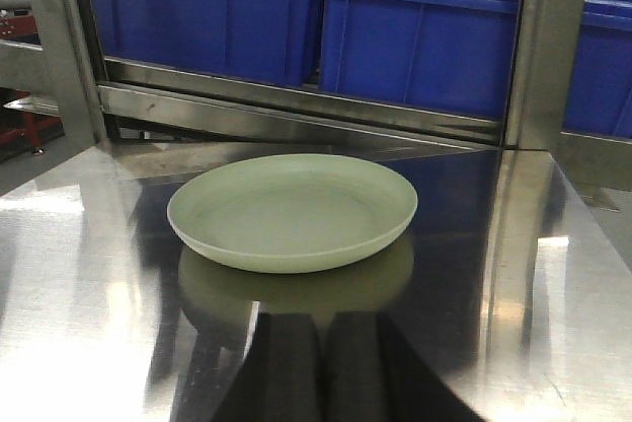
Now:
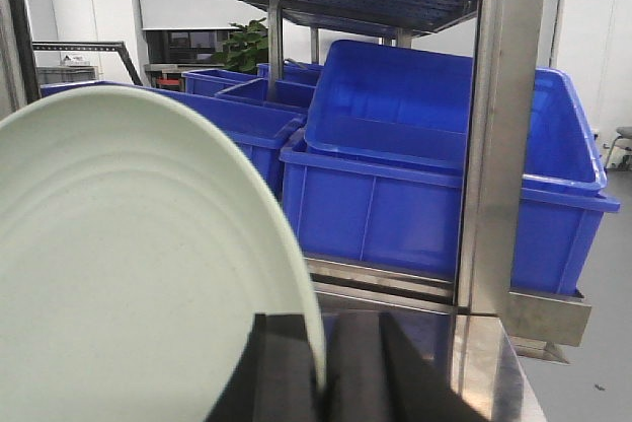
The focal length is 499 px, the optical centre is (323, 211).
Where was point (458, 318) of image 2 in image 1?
[505, 152]
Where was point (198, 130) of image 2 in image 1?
out of view
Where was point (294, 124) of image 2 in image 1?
out of view
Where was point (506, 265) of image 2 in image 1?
[562, 92]
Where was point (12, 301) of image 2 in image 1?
out of view
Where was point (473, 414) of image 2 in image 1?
on the gripper
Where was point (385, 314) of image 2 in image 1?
on the gripper
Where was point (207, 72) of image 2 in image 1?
out of view
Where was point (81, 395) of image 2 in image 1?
out of view
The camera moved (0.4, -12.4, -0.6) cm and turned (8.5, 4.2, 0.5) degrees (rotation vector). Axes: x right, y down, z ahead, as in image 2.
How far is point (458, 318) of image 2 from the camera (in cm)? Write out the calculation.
Match in image 1: (505, 152)
Lens distortion: small
Without the rotation = (505, 152) rotated by (-8.5, -4.2, -0.5) degrees = (463, 225)
Shift in y = 225 - 318 = -93 px
Pixels from centre = 225 - 211 = 14 px
Depth = (focal length * move down - pixels from centre * move ahead) / shift = (499 * (-12.4) - 14 * (-0.6)) / (-93) = (-6187.6 - (-8.4)) / (-93) = -6179.2 / (-93) = 66.4 cm
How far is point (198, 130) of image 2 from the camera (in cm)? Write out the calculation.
Match in image 1: out of view, so can't triangulate
Depth by eye ~ 14.4 cm
